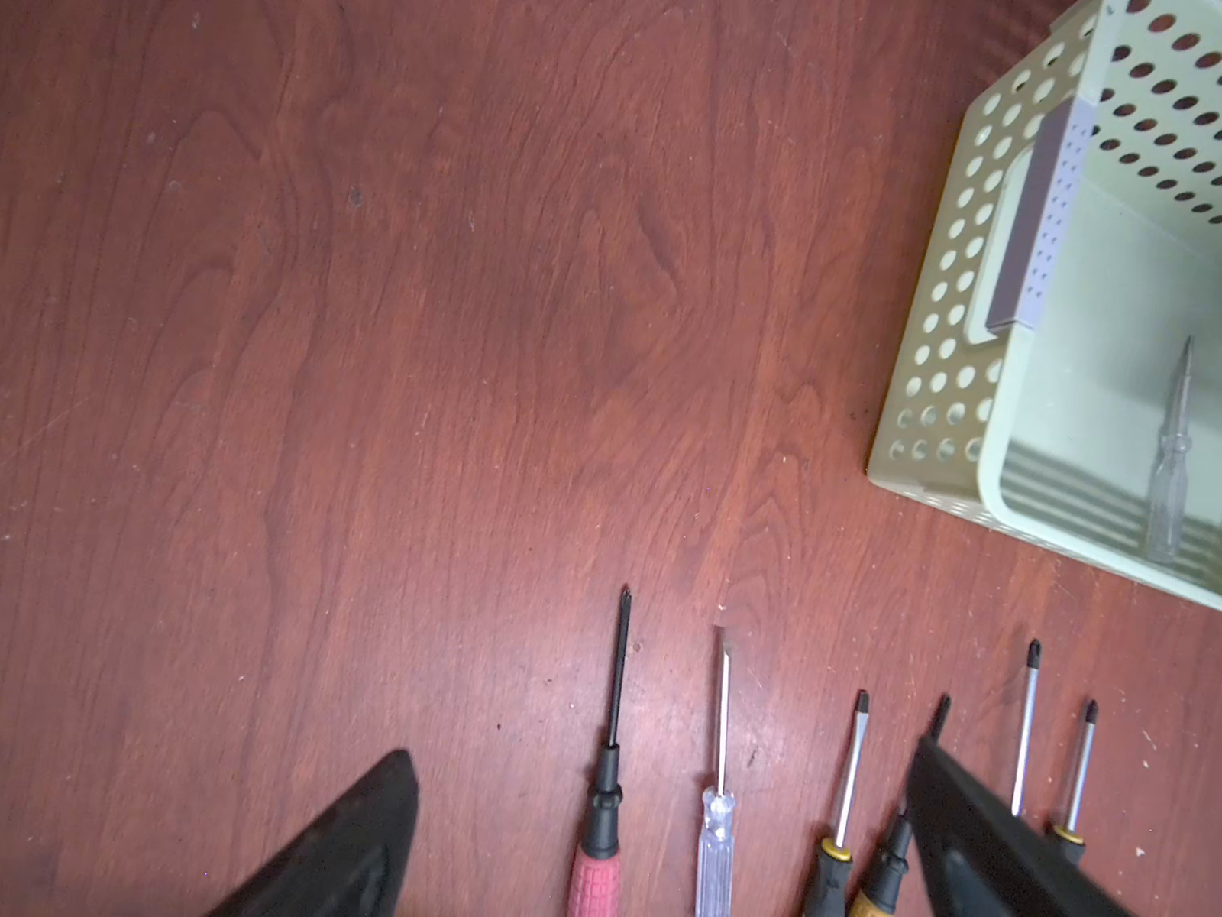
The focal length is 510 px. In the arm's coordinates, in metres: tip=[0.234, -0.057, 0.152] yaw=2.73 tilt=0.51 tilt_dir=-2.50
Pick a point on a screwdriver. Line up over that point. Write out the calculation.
Screwdriver: pixel (603, 870)
Spot straight below the gripper: (584, 575)
Error right in the picture ~ 0.006 m
Error up in the picture ~ -0.119 m
Picture right, in the arm's axes = (cos(yaw), sin(yaw)) = (cos(2.73), sin(2.73)) = (-0.916, 0.400)
Picture up, in the arm's axes = (-sin(yaw), cos(yaw)) = (-0.400, -0.916)
Move = error right * picture right + error up * picture up = 0.006 * (-0.916, 0.400) + (-0.119) * (-0.400, -0.916) = (0.042, 0.111) m
Target = tip + move = (0.234, -0.057) + (0.042, 0.111) = (0.276, 0.054) m
Length of the move = sqrt(0.042**2 + 0.111**2) = 0.119 m
Lined up before moving (within 0.02 m)? 0.119 >= 0.02, so no
